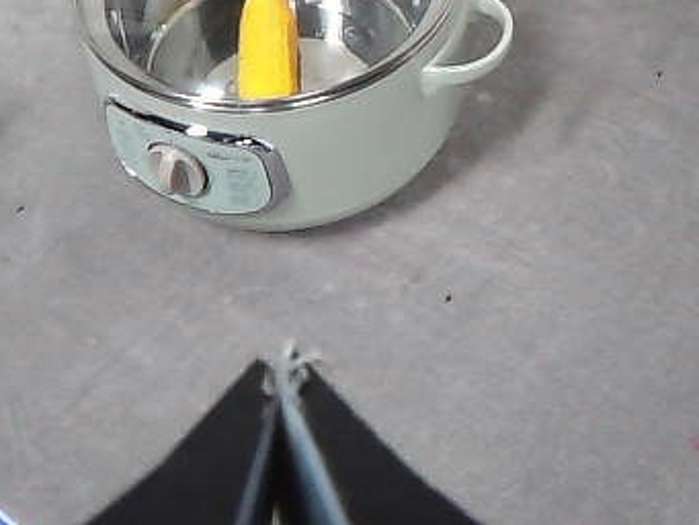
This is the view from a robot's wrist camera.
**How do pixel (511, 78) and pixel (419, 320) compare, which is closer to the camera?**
pixel (419, 320)

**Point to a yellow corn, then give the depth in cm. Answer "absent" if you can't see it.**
(267, 42), 58.9 cm

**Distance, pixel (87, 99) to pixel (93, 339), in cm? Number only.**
20.3

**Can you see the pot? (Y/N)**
Y.

